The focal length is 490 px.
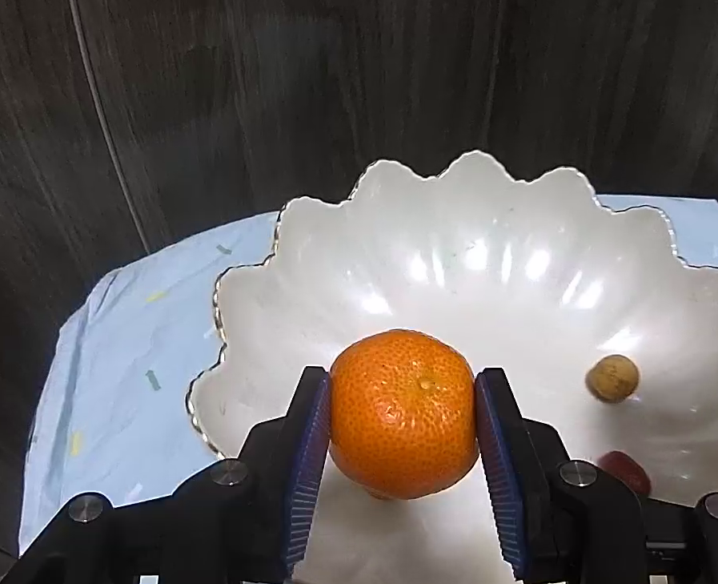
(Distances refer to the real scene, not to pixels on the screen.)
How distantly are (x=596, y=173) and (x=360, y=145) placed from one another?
0.270m

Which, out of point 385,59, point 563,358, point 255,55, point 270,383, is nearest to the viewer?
point 270,383

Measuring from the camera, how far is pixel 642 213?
10.42 inches

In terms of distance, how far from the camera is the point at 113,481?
0.744ft

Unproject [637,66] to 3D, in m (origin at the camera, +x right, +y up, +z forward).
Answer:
(0.272, 0.219, 0.391)

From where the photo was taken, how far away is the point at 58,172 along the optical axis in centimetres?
30.1

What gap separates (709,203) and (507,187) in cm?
23.5

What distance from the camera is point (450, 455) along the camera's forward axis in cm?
10.8

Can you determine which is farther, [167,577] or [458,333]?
[458,333]

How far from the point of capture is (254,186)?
43.1 cm

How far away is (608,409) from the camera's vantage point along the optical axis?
0.805ft

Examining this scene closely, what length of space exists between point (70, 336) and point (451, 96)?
458mm

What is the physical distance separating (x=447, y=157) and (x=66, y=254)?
446mm

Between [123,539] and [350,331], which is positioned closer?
[123,539]

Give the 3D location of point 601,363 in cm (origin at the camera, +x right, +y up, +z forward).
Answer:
(13.2, -4.1, 24.5)

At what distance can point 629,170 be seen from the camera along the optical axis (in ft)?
1.517

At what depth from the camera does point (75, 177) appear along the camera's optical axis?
0.313 meters

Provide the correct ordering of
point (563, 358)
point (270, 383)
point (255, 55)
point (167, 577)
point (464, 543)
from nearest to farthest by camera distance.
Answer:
point (167, 577) → point (464, 543) → point (270, 383) → point (563, 358) → point (255, 55)

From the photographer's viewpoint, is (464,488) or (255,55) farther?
(255,55)

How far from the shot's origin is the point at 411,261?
0.298 m

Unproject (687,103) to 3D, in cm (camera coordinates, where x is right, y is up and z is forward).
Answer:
(31.1, 17.6, 36.8)

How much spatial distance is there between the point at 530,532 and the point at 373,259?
232 mm

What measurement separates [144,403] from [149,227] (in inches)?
6.93
